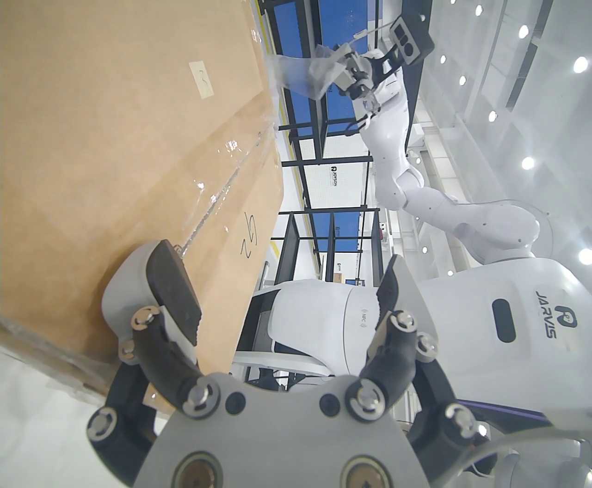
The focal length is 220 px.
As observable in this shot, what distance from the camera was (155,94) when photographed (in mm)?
107

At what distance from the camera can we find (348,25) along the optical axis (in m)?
2.006

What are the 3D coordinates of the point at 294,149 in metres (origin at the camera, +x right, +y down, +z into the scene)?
(0.160, -1.341, 3.014)

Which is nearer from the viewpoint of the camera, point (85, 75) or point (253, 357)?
point (85, 75)

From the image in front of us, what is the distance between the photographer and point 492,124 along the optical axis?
350.7 cm

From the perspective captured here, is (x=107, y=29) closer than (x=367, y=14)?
Yes

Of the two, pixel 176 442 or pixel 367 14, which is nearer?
pixel 176 442

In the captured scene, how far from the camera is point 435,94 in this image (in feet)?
13.654

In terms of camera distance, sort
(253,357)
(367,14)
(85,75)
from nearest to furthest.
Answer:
(85,75) → (253,357) → (367,14)

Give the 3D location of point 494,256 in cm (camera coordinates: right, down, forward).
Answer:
(45.2, 1.9, 45.0)

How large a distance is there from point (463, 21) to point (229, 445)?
228.57 inches

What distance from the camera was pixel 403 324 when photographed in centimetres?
8.0

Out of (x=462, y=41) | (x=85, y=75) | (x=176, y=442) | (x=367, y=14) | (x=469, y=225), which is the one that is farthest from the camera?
(x=462, y=41)

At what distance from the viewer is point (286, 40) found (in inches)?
86.88

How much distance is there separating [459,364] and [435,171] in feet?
16.390

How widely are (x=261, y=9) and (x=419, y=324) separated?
121.70 inches

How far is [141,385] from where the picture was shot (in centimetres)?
7.3

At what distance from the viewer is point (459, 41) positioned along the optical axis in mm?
3448

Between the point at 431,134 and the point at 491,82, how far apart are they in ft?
4.048

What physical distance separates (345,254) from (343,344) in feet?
12.502

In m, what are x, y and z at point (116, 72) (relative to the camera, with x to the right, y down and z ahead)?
(-0.070, -0.074, 0.086)

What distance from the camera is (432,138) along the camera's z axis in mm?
4395

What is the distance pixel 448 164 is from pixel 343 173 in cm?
248.6
